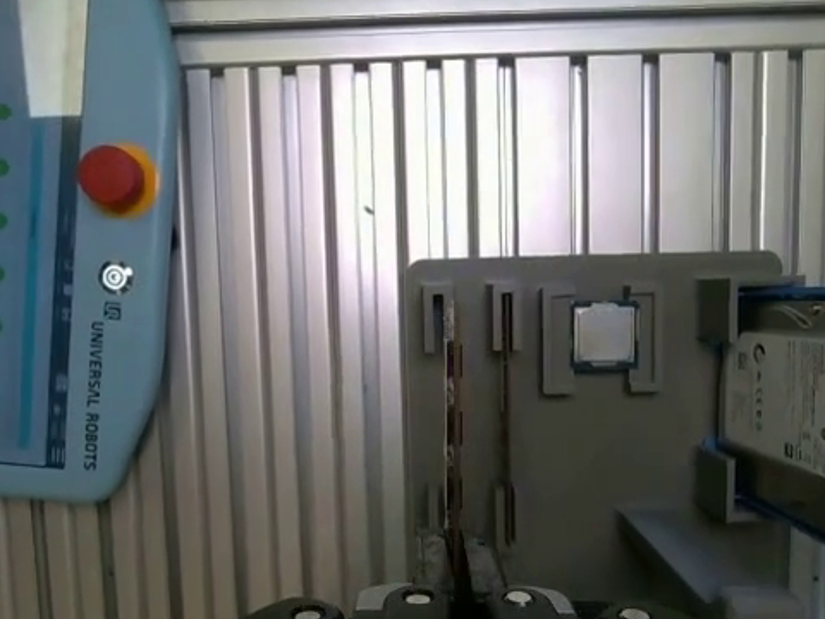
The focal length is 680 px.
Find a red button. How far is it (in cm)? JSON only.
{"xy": [110, 174], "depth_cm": 32.7}
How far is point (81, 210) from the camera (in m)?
0.35
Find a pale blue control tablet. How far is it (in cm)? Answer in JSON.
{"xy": [14, 64], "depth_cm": 34.5}
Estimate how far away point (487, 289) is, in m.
0.37
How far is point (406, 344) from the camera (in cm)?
38.1
